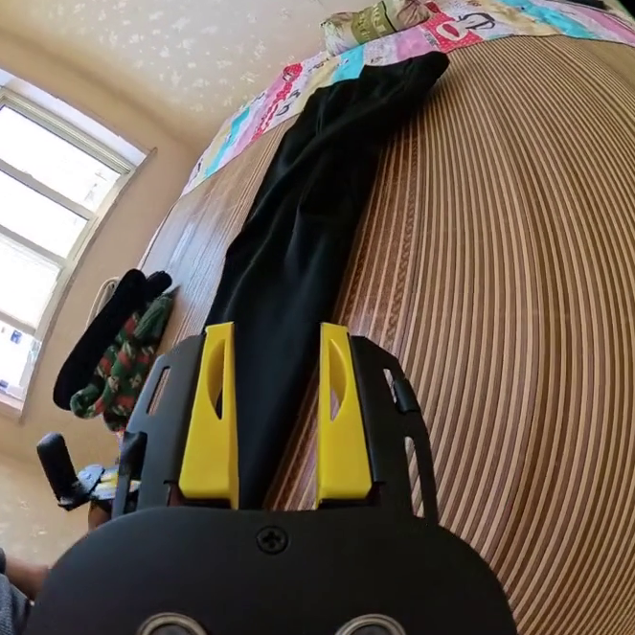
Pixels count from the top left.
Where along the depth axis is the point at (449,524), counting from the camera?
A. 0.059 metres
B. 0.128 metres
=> B.
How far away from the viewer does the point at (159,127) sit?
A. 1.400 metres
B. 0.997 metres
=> A.
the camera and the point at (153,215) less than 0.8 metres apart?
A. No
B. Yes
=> A.
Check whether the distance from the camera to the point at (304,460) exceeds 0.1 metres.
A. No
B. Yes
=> B.
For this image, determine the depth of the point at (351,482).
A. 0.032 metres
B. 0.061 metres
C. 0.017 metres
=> B.
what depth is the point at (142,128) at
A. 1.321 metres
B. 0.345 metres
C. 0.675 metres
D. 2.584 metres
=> A.
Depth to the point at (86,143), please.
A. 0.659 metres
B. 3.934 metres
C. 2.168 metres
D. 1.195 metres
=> D.
